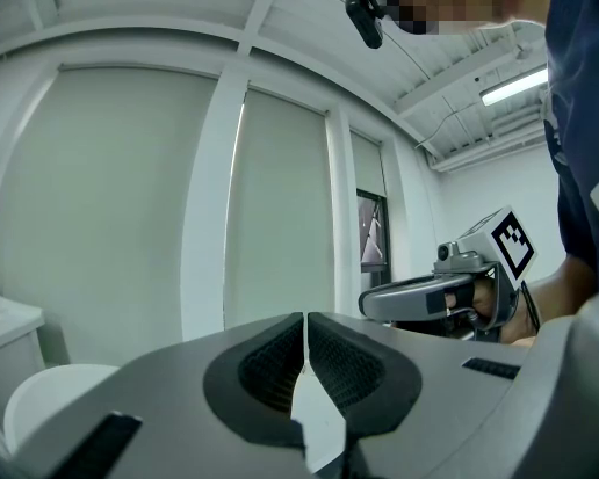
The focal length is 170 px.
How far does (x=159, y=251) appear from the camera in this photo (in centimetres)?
80.5

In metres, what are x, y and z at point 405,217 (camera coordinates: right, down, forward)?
(1.135, -0.226, 1.696)

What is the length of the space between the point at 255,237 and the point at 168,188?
599mm

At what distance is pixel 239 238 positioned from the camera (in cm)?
104.0

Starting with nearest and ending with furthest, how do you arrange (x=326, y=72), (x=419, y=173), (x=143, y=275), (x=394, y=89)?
1. (x=143, y=275)
2. (x=326, y=72)
3. (x=394, y=89)
4. (x=419, y=173)

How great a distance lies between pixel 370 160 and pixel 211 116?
1652 mm

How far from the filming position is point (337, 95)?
1.383 meters

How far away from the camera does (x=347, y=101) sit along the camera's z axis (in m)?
1.448

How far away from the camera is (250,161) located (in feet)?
3.658

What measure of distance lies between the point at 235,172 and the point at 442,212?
2943 millimetres

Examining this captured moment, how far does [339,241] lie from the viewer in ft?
4.242

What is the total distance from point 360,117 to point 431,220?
1593 millimetres

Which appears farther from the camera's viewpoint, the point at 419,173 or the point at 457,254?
the point at 419,173

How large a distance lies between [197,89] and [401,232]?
7.463ft

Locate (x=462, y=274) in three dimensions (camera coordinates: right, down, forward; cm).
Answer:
(16.9, 3.9, 14.2)

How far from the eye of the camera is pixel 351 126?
1.670 metres

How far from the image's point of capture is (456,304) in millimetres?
130

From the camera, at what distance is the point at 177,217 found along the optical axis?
86.6cm

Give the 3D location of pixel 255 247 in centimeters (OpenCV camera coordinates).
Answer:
(-27.3, 5.2, 108.6)

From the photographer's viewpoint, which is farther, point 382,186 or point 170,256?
point 382,186

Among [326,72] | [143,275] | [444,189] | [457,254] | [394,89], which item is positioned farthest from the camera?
[444,189]

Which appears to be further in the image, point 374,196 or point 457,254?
point 374,196

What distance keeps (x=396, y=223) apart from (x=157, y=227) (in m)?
2.087
